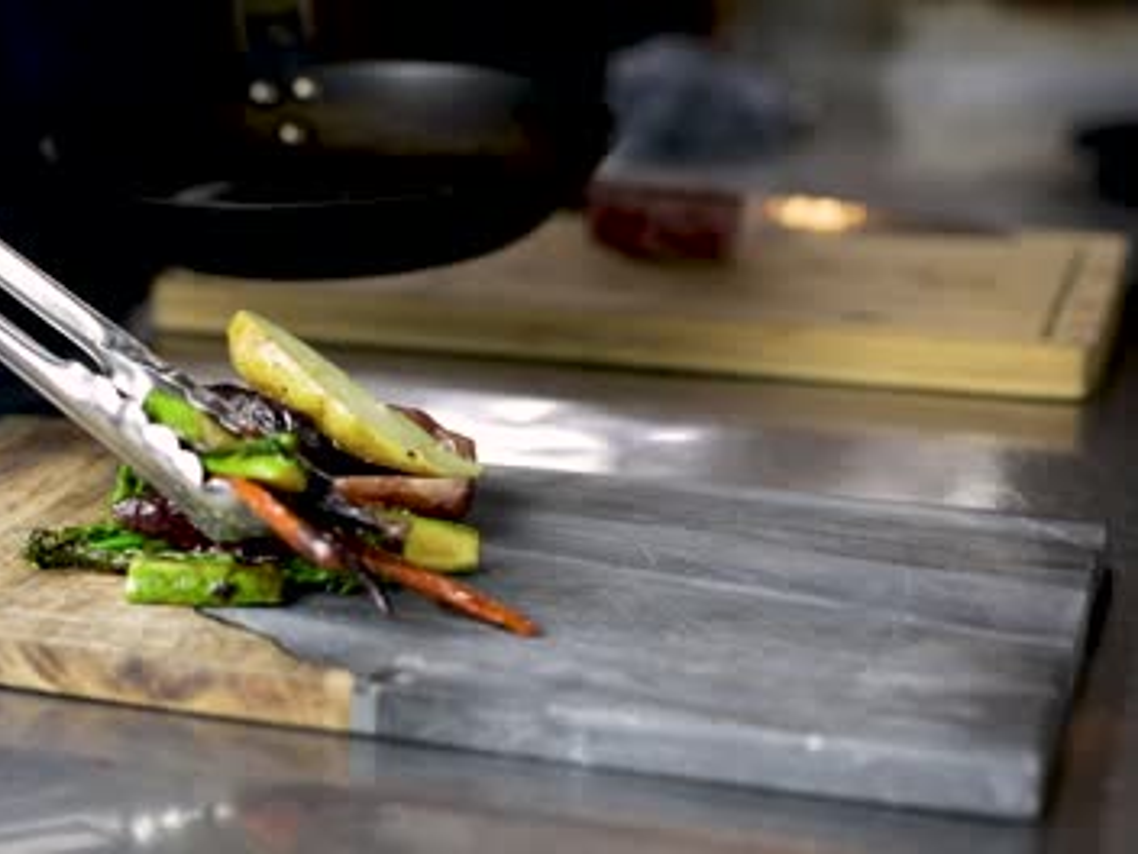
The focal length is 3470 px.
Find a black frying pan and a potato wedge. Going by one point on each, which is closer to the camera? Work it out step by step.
Black frying pan: at (373, 173), depth ≈ 169.7 cm
Potato wedge: at (337, 402), depth ≈ 132.6 cm
Depths: 132.6 < 169.7
Answer: potato wedge
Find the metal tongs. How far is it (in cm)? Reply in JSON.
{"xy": [14, 347], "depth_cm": 129.2}
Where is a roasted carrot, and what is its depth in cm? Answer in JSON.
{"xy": [376, 561], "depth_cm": 126.7}
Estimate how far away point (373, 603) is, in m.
1.27
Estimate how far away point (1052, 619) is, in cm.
126.3
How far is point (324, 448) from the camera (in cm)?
133.0
